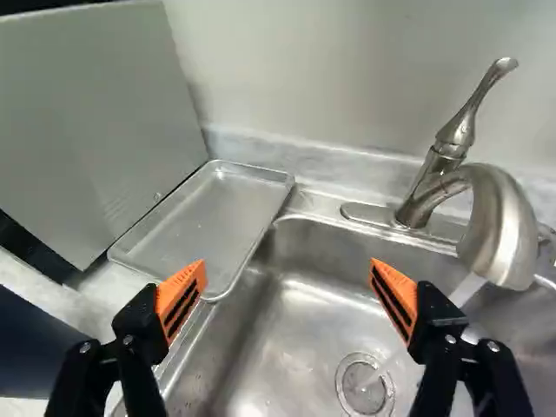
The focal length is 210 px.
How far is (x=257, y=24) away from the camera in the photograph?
0.359m

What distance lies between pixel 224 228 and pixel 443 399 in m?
0.386

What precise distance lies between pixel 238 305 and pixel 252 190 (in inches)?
10.00

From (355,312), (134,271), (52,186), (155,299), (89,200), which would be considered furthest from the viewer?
(355,312)

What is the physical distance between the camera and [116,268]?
0.352m

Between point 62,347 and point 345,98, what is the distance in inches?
21.43

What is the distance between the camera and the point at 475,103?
25.9 cm

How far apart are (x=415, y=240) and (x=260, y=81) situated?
44.1 cm

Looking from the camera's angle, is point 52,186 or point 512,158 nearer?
point 52,186

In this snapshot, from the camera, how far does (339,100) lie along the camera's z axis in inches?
15.84

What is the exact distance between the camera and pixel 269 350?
44.9 cm

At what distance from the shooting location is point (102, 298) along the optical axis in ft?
1.044

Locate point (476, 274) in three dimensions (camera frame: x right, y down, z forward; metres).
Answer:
(0.148, 0.044, 0.159)

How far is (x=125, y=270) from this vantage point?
35.0 cm

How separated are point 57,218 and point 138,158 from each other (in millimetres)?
147

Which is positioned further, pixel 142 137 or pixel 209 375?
pixel 142 137

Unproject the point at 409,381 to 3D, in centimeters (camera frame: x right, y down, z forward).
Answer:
(25.1, 33.1, 41.4)

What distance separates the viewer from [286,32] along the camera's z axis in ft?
1.164

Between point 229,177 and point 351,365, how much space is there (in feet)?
1.686

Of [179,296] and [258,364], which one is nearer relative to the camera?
[179,296]

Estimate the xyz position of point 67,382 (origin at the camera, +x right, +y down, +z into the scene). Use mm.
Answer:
(-94, 70, 84)

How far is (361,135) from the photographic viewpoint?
43.4 cm

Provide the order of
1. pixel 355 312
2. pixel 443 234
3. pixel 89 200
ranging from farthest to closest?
pixel 355 312 > pixel 443 234 > pixel 89 200
